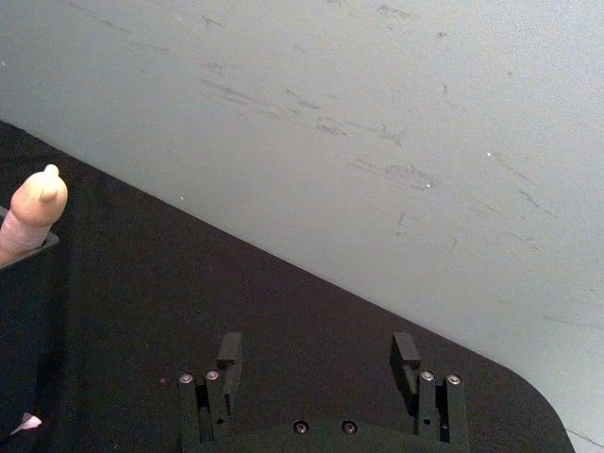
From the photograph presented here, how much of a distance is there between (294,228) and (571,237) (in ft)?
0.935

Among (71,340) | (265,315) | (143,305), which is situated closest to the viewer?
(71,340)

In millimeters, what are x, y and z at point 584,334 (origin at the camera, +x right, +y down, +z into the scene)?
(305, 116, 395)

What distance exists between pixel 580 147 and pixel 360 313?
10.36 inches

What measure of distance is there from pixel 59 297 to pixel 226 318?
5.34 inches

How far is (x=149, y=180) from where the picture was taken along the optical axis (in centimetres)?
47.4

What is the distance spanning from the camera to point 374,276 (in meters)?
0.437

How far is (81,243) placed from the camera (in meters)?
0.356

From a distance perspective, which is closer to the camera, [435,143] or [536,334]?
[435,143]

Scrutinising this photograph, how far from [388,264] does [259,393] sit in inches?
8.23

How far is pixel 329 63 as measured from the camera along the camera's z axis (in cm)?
36.7

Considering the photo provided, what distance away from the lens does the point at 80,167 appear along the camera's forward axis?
1.533ft

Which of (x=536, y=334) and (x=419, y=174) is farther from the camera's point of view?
(x=536, y=334)

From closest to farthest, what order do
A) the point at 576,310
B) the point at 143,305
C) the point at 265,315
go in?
the point at 143,305 < the point at 265,315 < the point at 576,310

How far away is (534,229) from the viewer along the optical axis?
37.0 centimetres

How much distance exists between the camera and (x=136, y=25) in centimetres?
40.7

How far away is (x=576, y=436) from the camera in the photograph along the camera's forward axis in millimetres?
438

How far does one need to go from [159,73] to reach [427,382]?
0.421m

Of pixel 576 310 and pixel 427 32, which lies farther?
pixel 576 310

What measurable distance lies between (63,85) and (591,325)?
67.1cm

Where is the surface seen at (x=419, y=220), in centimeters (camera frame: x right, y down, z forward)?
(12.8, -0.7, 39.8)

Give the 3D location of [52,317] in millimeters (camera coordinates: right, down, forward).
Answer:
(-189, 69, 281)

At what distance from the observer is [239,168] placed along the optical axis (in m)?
0.434
